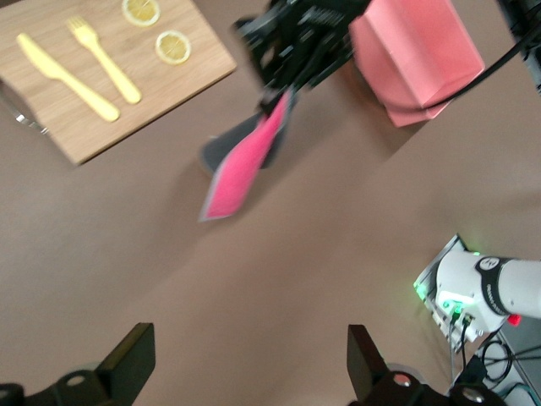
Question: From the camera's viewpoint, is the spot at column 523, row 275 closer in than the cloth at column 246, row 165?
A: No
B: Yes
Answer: A

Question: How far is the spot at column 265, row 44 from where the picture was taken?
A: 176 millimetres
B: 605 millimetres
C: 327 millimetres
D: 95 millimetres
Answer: C

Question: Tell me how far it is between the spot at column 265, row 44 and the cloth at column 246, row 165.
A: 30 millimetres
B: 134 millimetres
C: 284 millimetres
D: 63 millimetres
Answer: B

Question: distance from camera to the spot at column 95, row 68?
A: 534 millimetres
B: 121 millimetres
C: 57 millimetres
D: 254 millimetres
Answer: A

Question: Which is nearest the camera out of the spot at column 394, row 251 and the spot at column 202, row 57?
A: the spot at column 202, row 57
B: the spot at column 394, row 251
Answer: A

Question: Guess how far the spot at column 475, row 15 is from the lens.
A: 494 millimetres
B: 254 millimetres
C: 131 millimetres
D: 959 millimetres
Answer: D

